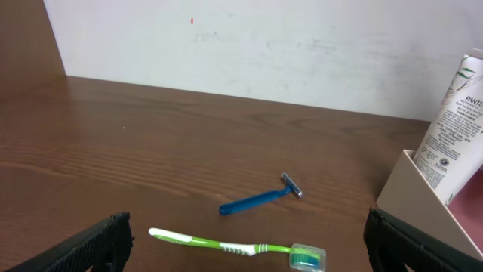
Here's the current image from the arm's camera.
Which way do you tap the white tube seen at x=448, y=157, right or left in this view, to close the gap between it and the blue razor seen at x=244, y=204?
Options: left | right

left

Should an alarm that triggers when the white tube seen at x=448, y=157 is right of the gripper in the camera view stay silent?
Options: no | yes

no

